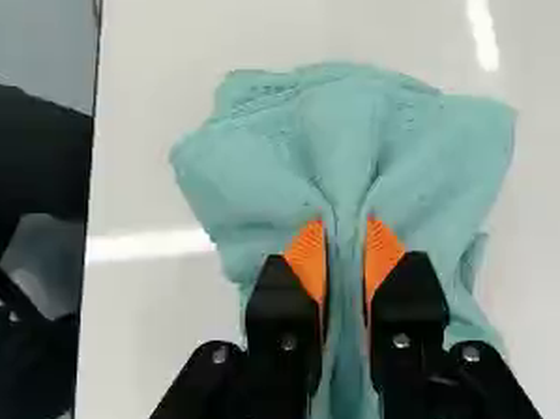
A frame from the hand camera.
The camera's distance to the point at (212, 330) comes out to 29.5 centimeters.
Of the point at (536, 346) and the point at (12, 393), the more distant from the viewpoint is the point at (12, 393).
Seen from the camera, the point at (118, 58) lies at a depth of 35.1 centimeters.
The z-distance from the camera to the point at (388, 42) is 33.1 centimeters.
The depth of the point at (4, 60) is 131.0 centimeters.
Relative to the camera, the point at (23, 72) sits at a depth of 129.5 centimeters.
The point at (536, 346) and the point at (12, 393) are 56.6 centimeters apart.
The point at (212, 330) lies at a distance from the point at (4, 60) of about 133.7 centimeters.
